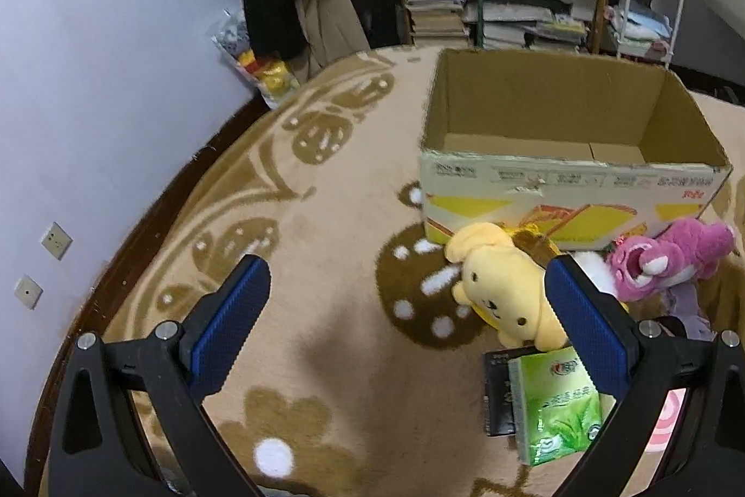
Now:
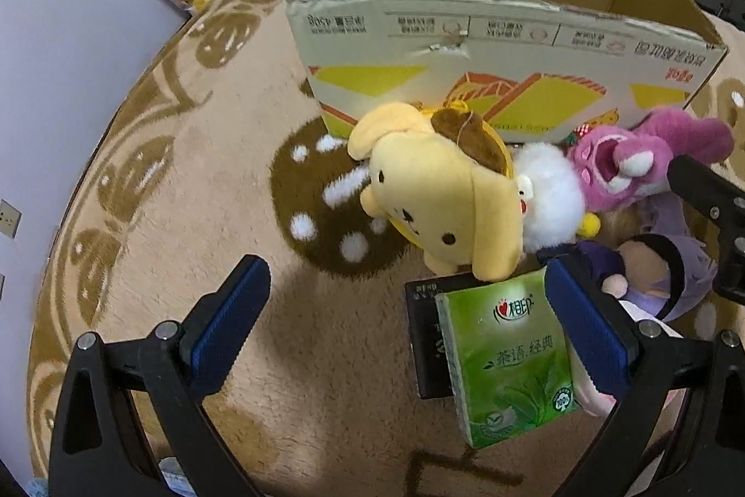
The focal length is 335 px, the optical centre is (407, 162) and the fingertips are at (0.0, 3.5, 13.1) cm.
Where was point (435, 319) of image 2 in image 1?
[506, 377]
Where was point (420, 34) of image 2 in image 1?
[512, 181]
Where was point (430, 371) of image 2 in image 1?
[498, 416]
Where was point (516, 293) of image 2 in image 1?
[566, 357]
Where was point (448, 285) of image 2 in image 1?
[516, 354]
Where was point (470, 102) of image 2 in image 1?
[539, 224]
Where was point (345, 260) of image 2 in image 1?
[435, 336]
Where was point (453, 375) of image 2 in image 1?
[517, 415]
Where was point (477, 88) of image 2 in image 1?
[545, 214]
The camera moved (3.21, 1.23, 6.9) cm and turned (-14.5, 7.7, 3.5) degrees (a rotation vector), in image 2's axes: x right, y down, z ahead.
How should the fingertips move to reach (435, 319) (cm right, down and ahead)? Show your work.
Match in image 1: (506, 377)
Lens distortion: too large to triangulate
Depth ≈ 15.0 cm
Right of the camera ≈ 1.3 cm
Down from the camera ≈ 7.6 cm
Offset = (right, down, depth) - fingertips = (1.3, 7.6, 15.0) - (0.0, 3.5, 13.1) = (1.3, 4.1, 1.9) cm
Would closing now pinch that exact spot? no
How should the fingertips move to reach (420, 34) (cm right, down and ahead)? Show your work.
Match in image 1: (512, 181)
Lens distortion: too large to triangulate
Depth ≈ 14.0 cm
Right of the camera ≈ 0.5 cm
Down from the camera ≈ -5.6 cm
Offset = (right, down, depth) - fingertips = (0.5, -5.6, 14.0) - (0.0, 3.5, 13.1) = (0.5, -9.1, 0.9) cm
Would closing now pinch that exact spot? no
